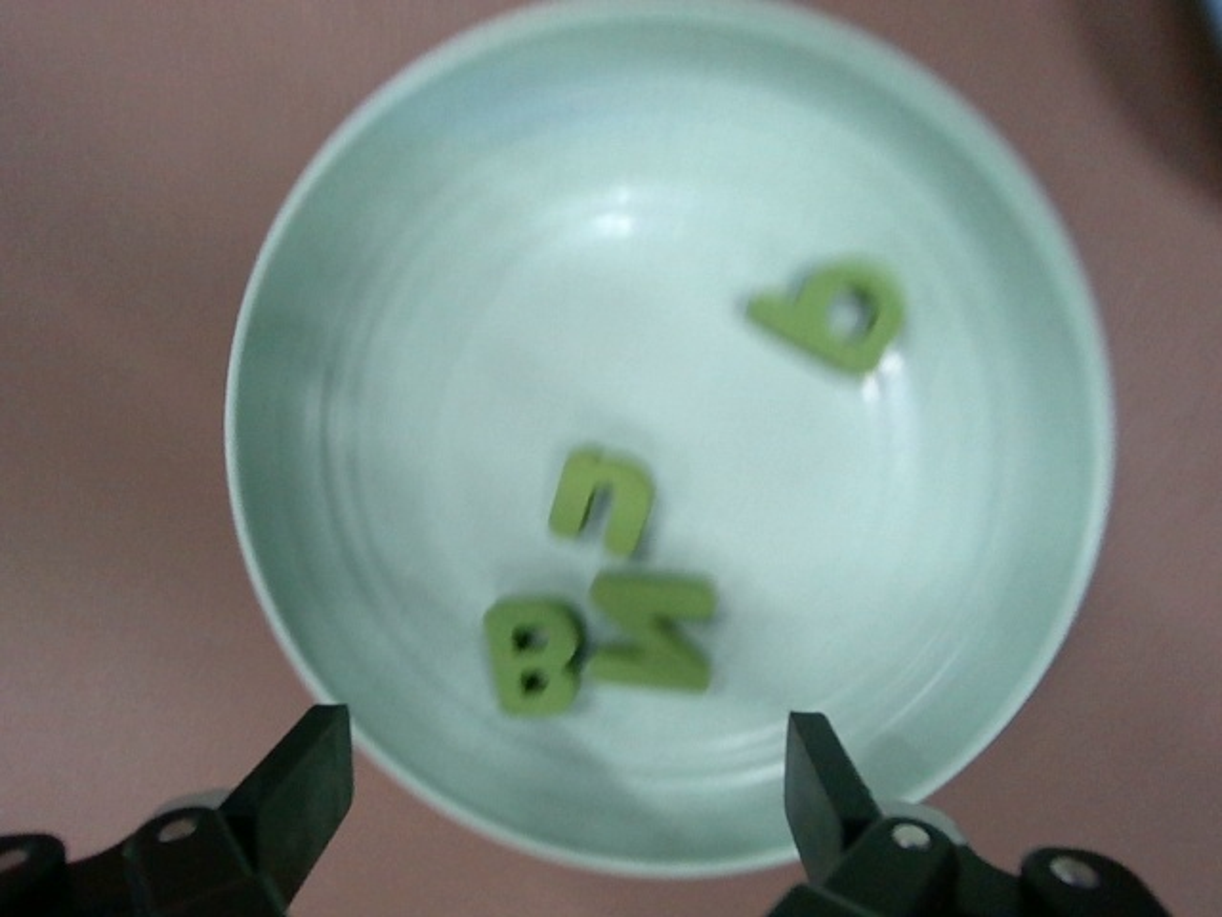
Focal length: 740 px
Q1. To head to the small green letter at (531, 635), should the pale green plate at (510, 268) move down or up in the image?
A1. down

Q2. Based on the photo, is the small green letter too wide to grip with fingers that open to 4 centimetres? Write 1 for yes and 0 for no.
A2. 0

